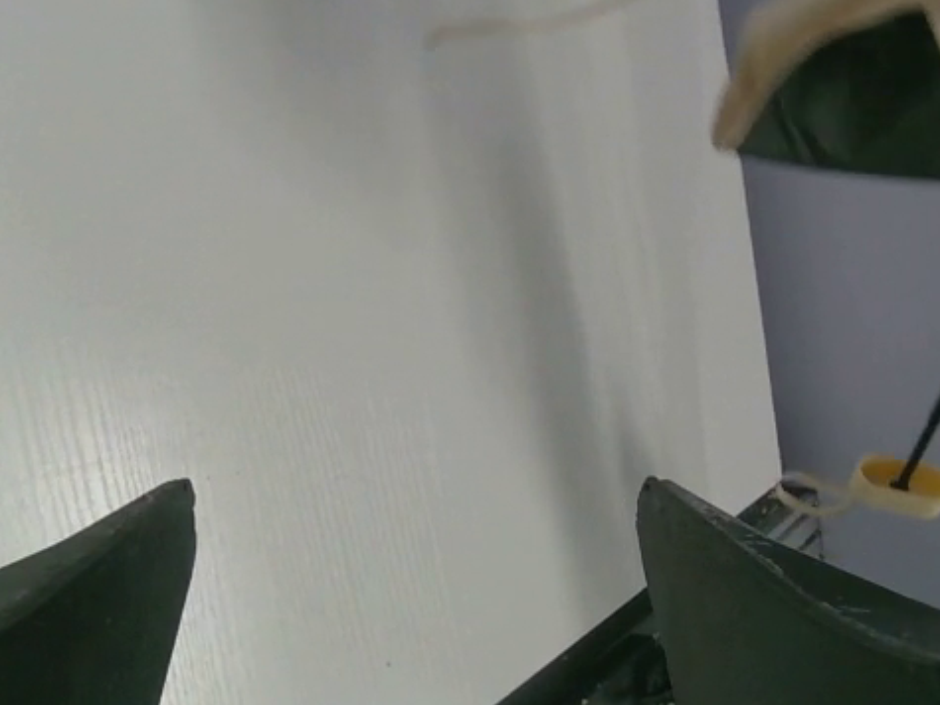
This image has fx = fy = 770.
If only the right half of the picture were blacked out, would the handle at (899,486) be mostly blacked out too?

Yes.

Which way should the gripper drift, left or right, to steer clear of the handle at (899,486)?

Left.

